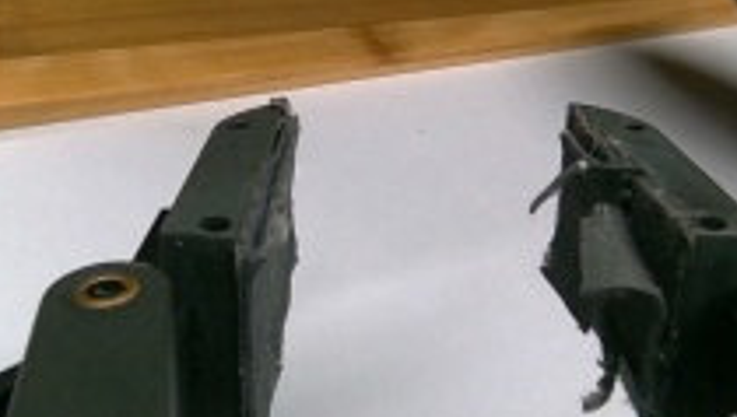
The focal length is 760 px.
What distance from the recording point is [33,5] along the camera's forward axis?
251 mm

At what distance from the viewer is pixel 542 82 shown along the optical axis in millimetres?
319

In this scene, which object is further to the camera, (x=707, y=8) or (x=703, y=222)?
(x=707, y=8)

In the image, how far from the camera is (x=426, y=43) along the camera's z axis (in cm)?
29.7

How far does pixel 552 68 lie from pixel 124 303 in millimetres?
290

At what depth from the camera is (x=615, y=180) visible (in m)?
0.091

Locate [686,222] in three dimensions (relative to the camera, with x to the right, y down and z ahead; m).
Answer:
(0.032, 0.001, 0.077)

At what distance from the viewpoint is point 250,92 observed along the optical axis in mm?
260

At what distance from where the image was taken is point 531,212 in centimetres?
25.7

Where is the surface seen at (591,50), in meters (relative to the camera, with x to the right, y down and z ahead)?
(0.104, -0.074, 0.351)

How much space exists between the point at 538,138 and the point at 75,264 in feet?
0.568

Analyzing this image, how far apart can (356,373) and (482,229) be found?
7.2 cm

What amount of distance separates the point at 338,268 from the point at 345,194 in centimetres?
2.9

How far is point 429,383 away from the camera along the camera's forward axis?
0.201 meters

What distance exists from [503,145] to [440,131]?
2.5 centimetres

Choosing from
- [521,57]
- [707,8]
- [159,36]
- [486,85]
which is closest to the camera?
[159,36]

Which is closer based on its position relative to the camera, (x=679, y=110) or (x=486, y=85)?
(x=486, y=85)

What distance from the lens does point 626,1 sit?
390mm

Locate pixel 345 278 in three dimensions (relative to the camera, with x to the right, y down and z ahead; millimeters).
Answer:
(-6, 19, 217)

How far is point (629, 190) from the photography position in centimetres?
8.9

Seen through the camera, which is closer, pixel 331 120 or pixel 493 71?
pixel 331 120

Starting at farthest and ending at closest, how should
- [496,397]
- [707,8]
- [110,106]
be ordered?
1. [707,8]
2. [110,106]
3. [496,397]

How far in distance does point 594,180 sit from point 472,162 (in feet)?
0.576
